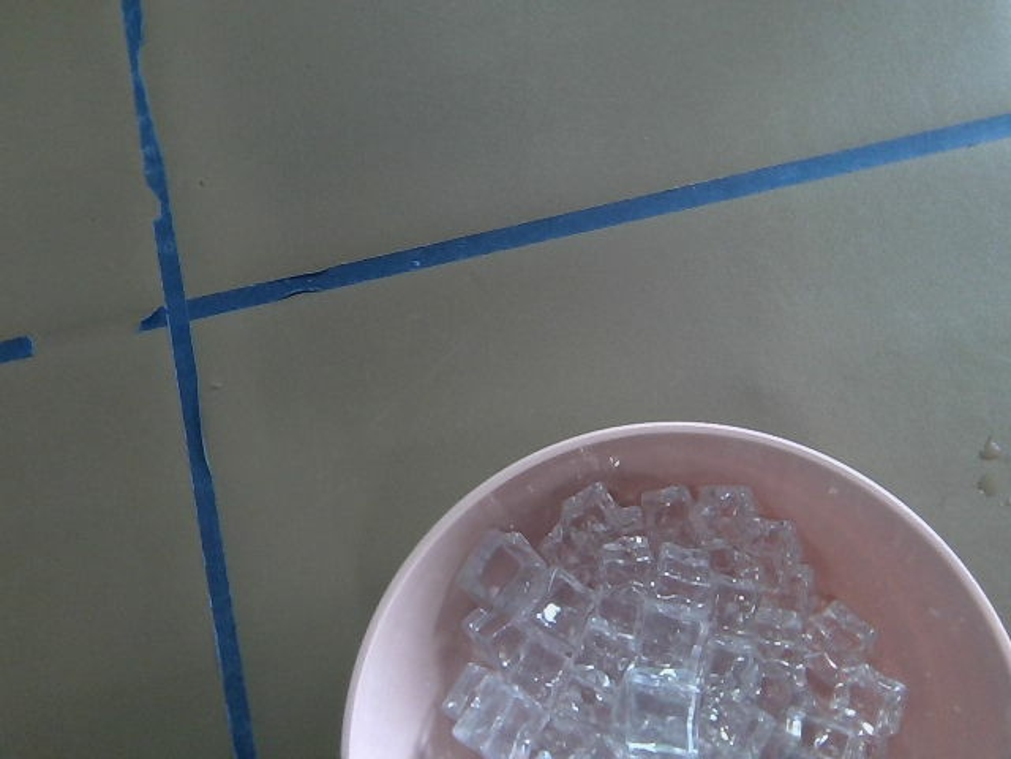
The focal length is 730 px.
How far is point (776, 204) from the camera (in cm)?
32.4
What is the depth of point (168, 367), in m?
0.339
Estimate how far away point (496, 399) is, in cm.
32.6
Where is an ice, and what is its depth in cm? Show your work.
Pixel: (657, 707)
Opposite edges: (620, 712), (696, 714)
Size in the image = sqrt((696 - 620)**2 + (714 - 712)**2) = 76 px
Actual size ~ 2.7 cm
Depth = focal length * actual size / size in the image = 730 * 2.7 / 76 = 25.9 cm
